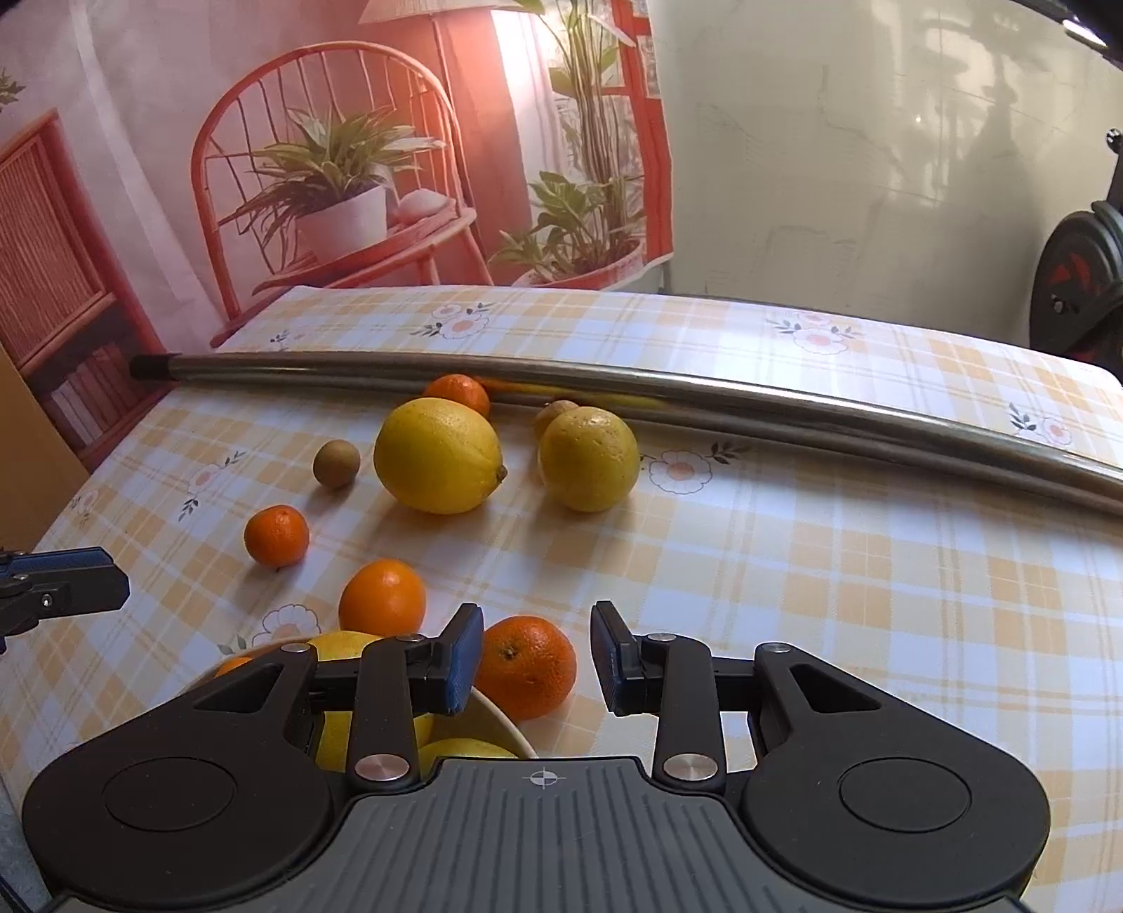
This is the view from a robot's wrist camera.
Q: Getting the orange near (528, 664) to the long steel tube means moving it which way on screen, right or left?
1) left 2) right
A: 2)
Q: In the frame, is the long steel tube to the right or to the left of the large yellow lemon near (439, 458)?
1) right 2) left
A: 1)
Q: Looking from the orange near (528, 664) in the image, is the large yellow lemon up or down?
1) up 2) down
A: 1)
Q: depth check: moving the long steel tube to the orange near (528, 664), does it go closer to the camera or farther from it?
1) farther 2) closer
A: 2)
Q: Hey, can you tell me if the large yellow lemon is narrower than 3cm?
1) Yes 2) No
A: 2)
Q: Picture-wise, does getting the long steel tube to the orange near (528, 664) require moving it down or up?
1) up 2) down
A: 2)
